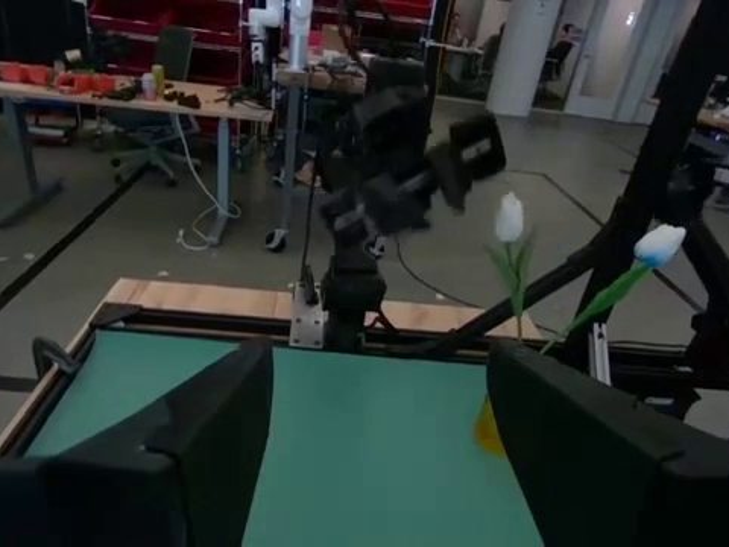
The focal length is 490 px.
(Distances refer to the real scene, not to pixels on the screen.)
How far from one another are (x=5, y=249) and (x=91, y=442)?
310.2 cm

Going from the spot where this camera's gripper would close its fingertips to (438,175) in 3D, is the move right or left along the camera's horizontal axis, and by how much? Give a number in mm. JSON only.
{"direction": "right", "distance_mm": 62}

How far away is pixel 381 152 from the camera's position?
0.467 m

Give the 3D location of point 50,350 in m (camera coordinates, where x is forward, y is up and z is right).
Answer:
(0.635, -0.103, -0.420)

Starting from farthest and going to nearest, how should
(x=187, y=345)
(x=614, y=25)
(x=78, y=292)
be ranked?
(x=614, y=25) > (x=78, y=292) > (x=187, y=345)

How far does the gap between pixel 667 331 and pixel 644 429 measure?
120.97 inches

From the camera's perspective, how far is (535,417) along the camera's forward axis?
8.7 centimetres

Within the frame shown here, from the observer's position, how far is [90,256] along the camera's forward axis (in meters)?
2.584

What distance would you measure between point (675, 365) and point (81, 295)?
7.724 ft

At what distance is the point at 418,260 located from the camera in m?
3.026

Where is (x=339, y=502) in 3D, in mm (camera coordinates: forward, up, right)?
(530, -248, -28)

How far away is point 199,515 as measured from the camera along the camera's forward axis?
6.4 centimetres

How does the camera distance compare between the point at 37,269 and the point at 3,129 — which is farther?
the point at 3,129

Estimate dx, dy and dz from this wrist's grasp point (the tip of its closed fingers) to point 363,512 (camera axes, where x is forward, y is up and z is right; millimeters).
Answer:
(414, -237, -6)

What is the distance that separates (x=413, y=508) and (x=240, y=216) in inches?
115.87

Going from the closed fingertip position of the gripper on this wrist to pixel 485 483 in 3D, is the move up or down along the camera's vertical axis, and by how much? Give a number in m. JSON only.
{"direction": "down", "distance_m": 0.228}

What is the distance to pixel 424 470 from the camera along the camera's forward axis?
0.584m

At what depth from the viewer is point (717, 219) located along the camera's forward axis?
4260mm

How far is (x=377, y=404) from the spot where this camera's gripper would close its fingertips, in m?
0.577

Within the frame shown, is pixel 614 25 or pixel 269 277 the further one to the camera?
pixel 614 25

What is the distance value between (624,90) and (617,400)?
7008 mm

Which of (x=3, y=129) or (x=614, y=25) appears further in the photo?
(x=614, y=25)

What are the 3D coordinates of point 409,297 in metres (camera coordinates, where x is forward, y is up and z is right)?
(2.643, -0.126, 0.236)

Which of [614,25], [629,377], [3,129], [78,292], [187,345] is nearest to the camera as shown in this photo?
[187,345]

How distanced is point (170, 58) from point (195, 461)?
380.9 centimetres

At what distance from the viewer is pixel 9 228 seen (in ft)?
8.922

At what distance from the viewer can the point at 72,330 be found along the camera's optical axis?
6.702ft
